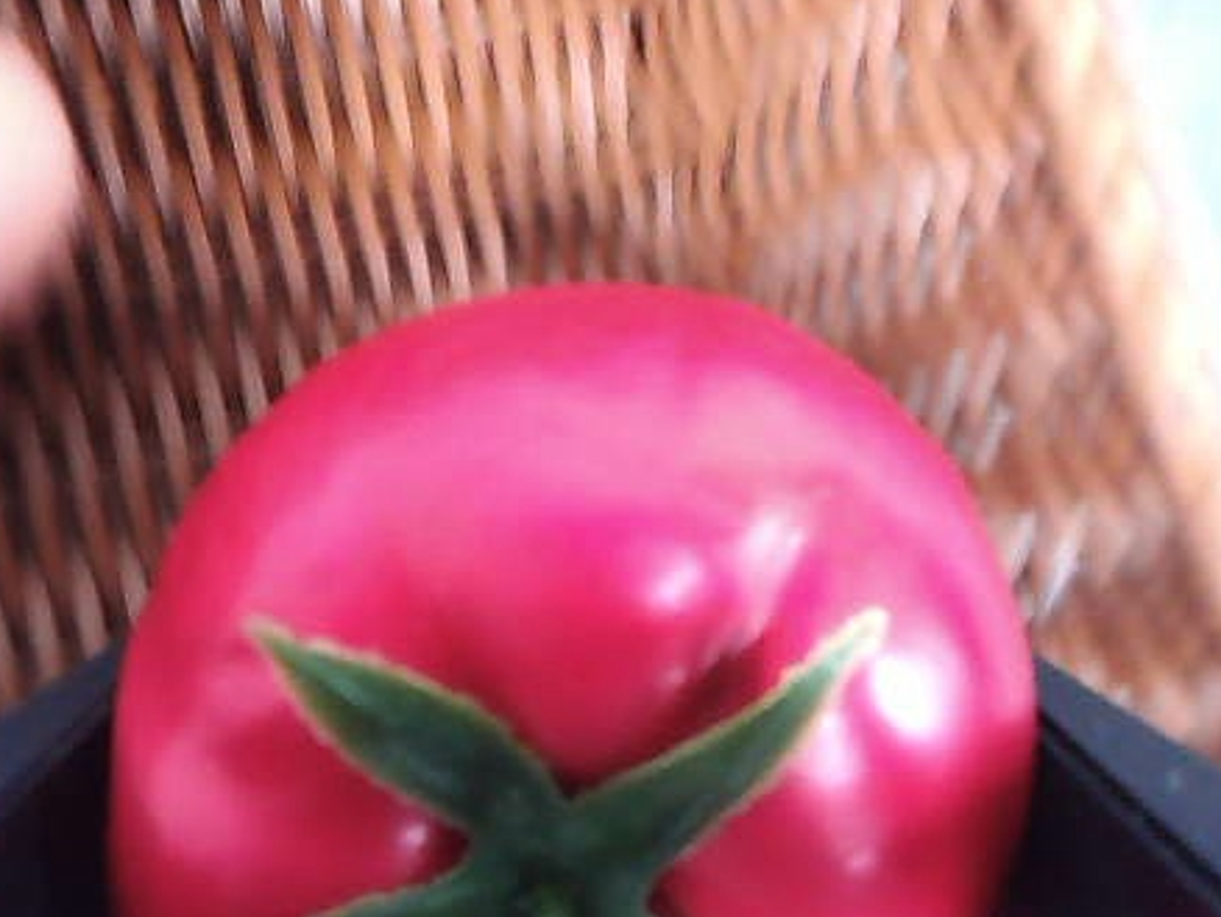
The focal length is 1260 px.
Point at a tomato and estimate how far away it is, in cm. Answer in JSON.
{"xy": [570, 628], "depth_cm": 8.8}
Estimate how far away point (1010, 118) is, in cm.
13.6
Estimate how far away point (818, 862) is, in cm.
9.1
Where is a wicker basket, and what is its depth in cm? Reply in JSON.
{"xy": [765, 43], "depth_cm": 16.1}
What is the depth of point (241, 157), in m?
0.17
